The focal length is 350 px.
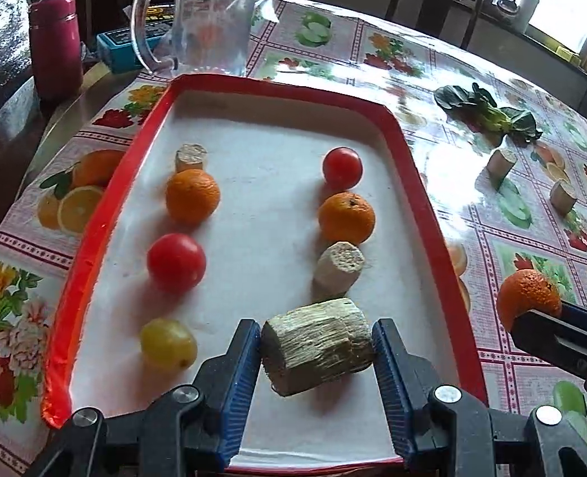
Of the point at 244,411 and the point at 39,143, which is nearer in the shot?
the point at 244,411

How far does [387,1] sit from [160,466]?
1678 millimetres

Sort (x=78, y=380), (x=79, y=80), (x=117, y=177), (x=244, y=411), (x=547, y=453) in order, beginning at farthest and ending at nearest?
(x=79, y=80), (x=117, y=177), (x=78, y=380), (x=244, y=411), (x=547, y=453)

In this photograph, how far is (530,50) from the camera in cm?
123.4

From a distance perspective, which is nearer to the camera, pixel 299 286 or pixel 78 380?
pixel 78 380

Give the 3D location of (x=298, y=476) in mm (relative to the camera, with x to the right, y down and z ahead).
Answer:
(1, 89, 108)

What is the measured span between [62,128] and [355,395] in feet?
1.085

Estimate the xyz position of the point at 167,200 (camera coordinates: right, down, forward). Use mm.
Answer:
(-77, -23, 200)

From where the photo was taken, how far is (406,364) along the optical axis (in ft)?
0.293

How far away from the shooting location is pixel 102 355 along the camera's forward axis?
0.148 metres

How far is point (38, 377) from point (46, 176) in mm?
159

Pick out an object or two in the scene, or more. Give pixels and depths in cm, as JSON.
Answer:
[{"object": "cane chunk", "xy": [316, 344], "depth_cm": 10.6}]

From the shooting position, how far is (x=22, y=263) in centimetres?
17.1

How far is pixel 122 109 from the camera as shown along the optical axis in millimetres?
289

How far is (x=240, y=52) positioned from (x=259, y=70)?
71 millimetres

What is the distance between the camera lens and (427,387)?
0.262ft

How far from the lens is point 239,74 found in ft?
1.074

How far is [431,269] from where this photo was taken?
0.212 m
